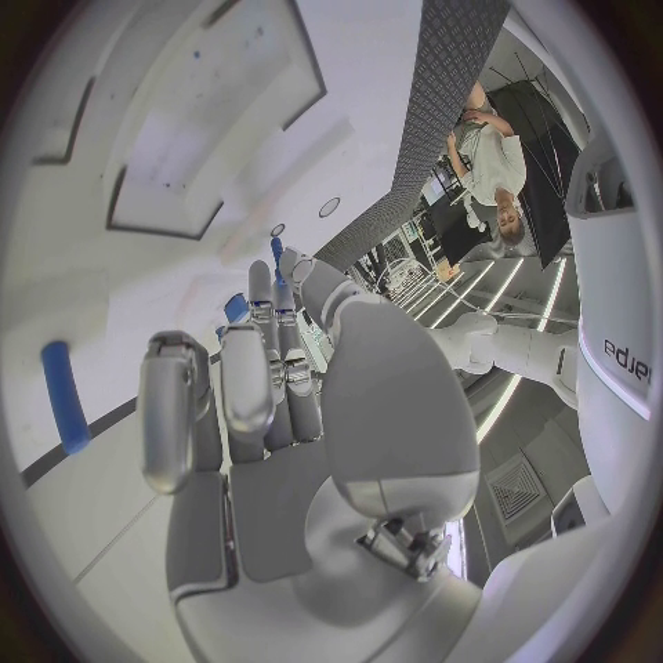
- Tell me whether the point at <444, 239> is closer to the camera than the point at <210, 323>.
[A] Yes
[B] No
- B
- When you look at this picture and think about how far things are from the camera, which would you say is nearer, the point at <250, 195> or the point at <438, 224>?
[A] the point at <250, 195>
[B] the point at <438, 224>
- A
- Which is nearer to the camera, would you say: the point at <163, 232> or the point at <417, 238>?
[A] the point at <417, 238>
[B] the point at <163, 232>
- B
- How much distance separates the camera from the point at <474, 330>?
[A] 29.1 in
[B] 130.4 in
[C] 13.7 in
[D] 61.6 in
- C
- What's the spatial distance between the point at <474, 330> and the point at <250, 195>?
[A] 4.0 in
[B] 1.9 in
[C] 8.6 in
[D] 18.5 in
- D
- So how far is the point at <438, 224> from the point at <417, 238>?
[A] 57.6 in
[B] 122.7 in
[C] 27.0 in
[D] 261.5 in
- C
